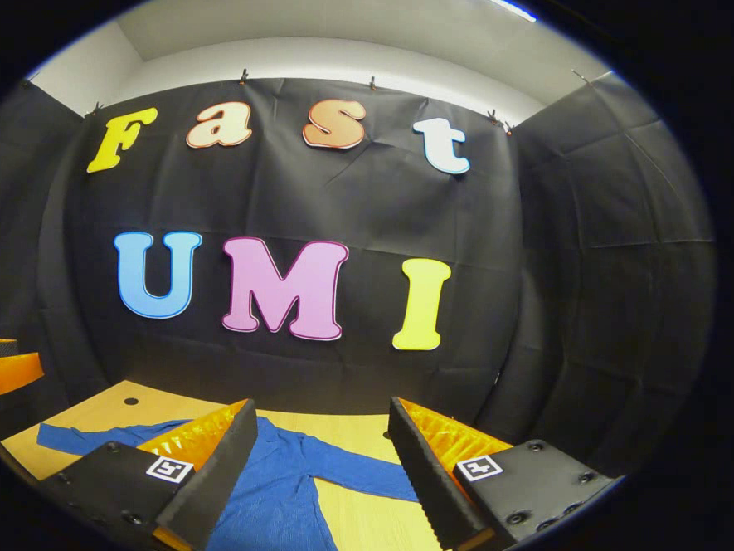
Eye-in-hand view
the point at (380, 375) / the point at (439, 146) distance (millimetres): 1067
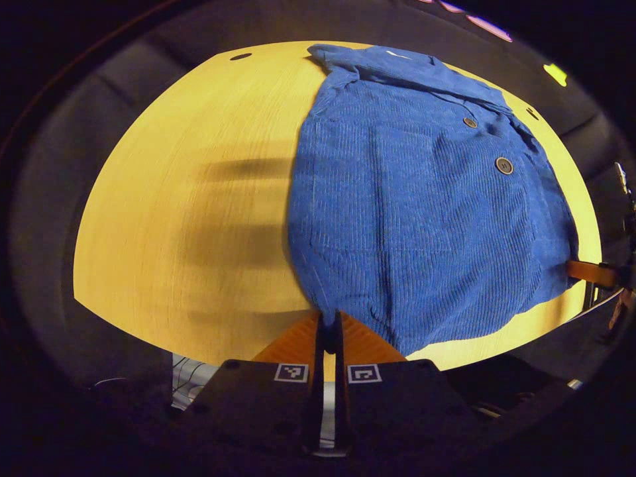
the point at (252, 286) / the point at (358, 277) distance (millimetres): 81
